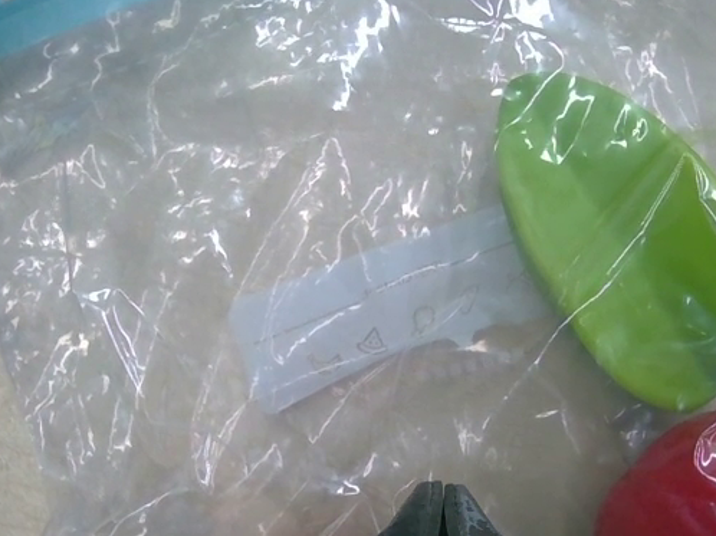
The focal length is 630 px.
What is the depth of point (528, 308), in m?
0.191
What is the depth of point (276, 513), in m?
0.189
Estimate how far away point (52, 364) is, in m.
0.189
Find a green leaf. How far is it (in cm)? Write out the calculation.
Pixel: (626, 213)
Opposite edges: (546, 290), (715, 177)
Apparent span = √((715 - 546)² + (290 - 177)²) = 203 px
Real span ≈ 4.5 cm
Distance = focal length × real span / apparent span = 630 × 4.5 / 203 = 14.0 cm
